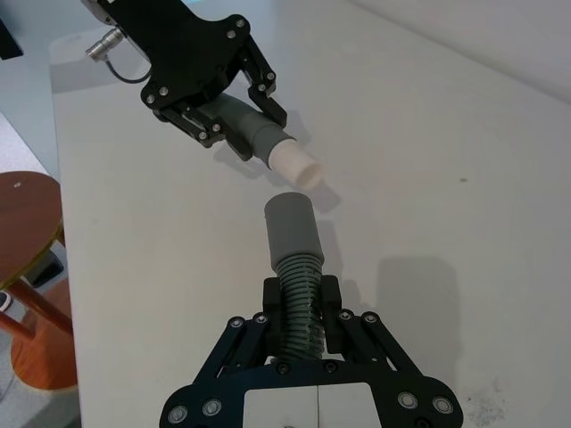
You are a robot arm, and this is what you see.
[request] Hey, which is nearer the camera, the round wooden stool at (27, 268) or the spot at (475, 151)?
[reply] the spot at (475, 151)
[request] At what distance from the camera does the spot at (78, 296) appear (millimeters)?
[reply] 262 millimeters
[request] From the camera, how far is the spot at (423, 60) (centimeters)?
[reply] 43.5 centimeters
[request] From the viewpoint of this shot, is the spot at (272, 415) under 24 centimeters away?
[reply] yes
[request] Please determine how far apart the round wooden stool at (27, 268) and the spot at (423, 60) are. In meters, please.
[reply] 0.789 meters
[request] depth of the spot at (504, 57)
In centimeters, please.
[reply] 42.4 centimeters
